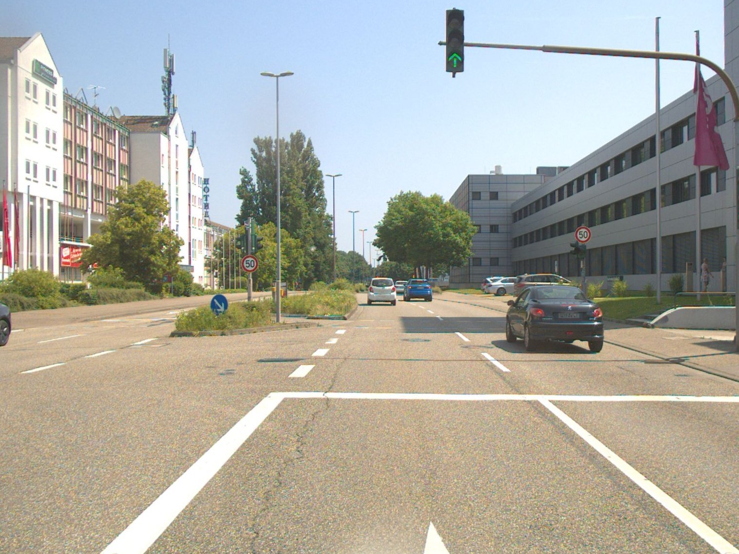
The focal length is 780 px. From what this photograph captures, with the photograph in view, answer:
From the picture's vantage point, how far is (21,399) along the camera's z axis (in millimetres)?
10510

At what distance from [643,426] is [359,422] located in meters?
3.02

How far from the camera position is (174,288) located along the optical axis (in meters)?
68.8

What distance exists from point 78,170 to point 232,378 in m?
63.8

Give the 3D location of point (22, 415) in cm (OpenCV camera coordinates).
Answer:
(-389, 147, 901)

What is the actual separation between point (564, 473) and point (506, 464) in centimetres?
58

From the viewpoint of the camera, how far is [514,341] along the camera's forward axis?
729 inches

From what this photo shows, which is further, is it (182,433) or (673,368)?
(673,368)

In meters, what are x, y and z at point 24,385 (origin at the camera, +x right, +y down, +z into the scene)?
(-5.16, 1.56, 12.02)

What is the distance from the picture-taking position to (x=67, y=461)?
6.76 metres

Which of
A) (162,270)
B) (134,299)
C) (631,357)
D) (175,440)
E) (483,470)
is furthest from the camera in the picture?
(162,270)

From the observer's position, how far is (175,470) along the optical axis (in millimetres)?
6341

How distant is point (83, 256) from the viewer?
61.2 m

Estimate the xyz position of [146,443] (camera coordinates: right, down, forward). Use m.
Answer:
(-2.04, 1.46, 7.32)

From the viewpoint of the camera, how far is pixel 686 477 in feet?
19.6

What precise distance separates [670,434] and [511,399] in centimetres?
253

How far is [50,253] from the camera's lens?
64.5 meters

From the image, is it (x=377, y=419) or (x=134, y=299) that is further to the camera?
(x=134, y=299)

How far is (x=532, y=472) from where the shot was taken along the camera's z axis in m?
6.27

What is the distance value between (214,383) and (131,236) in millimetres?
51768

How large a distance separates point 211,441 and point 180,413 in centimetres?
161

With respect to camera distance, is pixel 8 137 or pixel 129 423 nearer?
pixel 129 423

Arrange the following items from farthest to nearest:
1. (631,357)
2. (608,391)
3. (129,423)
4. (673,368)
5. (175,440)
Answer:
(631,357) → (673,368) → (608,391) → (129,423) → (175,440)
